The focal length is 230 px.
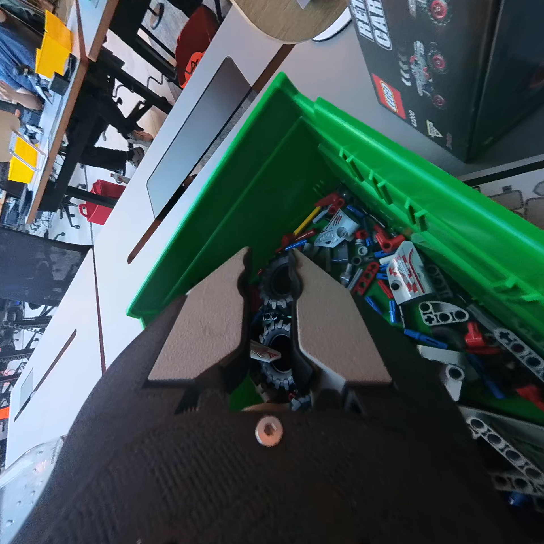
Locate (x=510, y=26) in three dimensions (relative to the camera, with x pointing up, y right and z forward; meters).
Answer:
(0.083, 0.081, 0.078)

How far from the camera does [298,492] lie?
4.2 cm

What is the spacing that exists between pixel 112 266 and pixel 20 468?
40.6 cm

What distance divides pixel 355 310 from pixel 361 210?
0.394ft

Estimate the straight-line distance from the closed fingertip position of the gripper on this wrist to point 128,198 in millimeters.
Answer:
470

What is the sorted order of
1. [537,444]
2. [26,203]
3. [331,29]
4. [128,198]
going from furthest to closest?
[26,203]
[128,198]
[331,29]
[537,444]

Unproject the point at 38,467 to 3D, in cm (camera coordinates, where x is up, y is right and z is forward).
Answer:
(-13.8, -16.5, 16.1)

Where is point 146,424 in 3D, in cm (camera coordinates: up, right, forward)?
(-3.6, -3.0, 5.4)

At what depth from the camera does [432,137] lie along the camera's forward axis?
0.16 m

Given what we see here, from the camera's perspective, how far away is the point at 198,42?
4.800 feet

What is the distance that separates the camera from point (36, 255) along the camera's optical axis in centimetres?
100.5

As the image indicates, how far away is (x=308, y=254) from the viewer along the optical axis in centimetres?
20.1

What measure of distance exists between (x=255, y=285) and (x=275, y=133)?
0.13 m

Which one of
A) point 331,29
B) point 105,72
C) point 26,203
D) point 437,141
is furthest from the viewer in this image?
point 26,203

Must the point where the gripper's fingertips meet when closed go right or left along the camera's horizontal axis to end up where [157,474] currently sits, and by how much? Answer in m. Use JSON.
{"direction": "left", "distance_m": 0.022}

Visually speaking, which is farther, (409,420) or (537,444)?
(537,444)

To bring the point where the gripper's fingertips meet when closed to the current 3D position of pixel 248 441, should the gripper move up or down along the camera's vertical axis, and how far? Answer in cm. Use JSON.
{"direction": "down", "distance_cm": 5.1}

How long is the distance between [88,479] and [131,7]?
167.9 centimetres

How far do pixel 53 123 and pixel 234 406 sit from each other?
75.23 inches

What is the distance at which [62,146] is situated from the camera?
4.929 ft

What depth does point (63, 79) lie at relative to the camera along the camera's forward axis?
44.17 inches

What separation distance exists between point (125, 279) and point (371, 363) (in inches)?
19.63

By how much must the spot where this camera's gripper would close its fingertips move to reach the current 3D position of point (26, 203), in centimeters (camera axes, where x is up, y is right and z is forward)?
(45.0, -166.9, 139.7)

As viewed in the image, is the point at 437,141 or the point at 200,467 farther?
the point at 437,141

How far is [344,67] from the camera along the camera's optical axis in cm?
21.2

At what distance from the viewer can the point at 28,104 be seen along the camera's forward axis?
150.0 centimetres

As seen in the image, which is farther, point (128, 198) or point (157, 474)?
point (128, 198)
